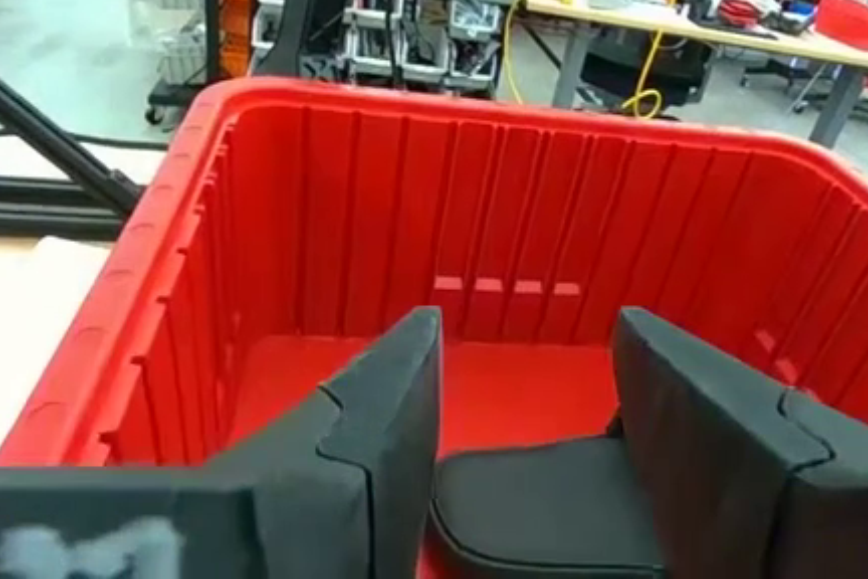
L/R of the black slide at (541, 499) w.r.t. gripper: right
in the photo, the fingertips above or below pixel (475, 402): above
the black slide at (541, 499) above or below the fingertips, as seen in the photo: below
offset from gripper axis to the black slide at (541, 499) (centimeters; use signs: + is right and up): [3.4, -22.5]
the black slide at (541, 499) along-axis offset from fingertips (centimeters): 19.7
